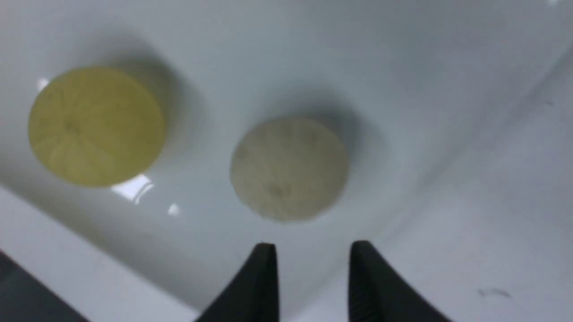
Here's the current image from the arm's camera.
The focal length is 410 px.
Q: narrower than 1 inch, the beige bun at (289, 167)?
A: No.
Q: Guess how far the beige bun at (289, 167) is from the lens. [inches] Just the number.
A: 7.3
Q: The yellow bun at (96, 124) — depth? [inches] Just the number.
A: 7.4
